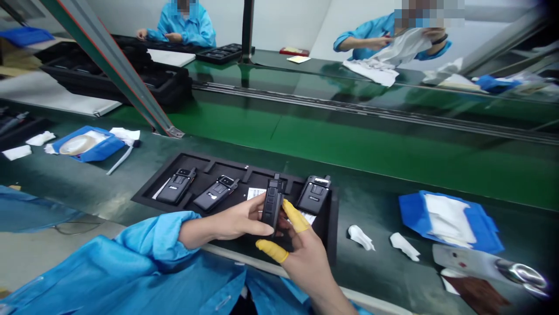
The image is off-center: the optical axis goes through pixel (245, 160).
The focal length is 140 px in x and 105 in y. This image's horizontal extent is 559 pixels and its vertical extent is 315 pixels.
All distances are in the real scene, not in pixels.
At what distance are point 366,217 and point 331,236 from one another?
0.448ft

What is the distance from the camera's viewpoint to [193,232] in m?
0.224

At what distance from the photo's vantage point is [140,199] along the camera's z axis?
1.166 feet

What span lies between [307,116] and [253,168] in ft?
4.352

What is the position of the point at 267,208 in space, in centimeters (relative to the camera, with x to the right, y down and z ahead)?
(3.4, 9.9, 21.9)

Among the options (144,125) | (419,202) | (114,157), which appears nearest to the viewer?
(419,202)

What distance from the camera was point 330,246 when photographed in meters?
0.299

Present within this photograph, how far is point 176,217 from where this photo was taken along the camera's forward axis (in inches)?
9.68

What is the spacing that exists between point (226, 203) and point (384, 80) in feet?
4.208

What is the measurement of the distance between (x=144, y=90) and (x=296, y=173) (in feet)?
1.664

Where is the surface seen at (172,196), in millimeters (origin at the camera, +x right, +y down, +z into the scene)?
(-185, 122, 356)

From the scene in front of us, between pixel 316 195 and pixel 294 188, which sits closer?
pixel 316 195

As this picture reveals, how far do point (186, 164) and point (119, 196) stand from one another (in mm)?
210

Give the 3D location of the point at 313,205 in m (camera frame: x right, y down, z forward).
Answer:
(0.165, 0.147, 0.340)

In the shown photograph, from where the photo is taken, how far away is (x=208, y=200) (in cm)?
35.0

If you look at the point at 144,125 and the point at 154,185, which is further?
the point at 144,125

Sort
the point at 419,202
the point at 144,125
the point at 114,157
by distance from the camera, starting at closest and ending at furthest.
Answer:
the point at 419,202 → the point at 114,157 → the point at 144,125

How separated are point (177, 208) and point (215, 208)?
9.3 cm

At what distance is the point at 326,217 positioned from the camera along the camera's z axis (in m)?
0.341

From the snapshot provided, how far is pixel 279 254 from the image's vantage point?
19.2 cm

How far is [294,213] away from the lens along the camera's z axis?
22.2cm

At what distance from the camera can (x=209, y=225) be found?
22.1cm

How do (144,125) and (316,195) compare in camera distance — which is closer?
(316,195)
